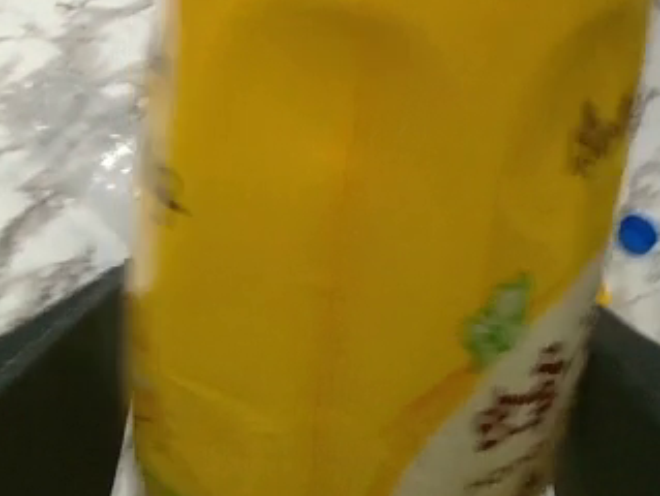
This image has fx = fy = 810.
**Question:** Depth check: which is nearer the camera, pixel (296, 58) or pixel (114, 195)?
**Answer:** pixel (296, 58)

**Question:** In this picture, how far from the camera is pixel (510, 337)?
**Answer:** around 0.081 metres

**Question:** What's the length of the vector from pixel (114, 195) to pixel (510, 337)?
**Answer:** around 0.538 metres

**Question:** How far from the camera would you say pixel (298, 379) is?
**Answer:** around 0.082 metres

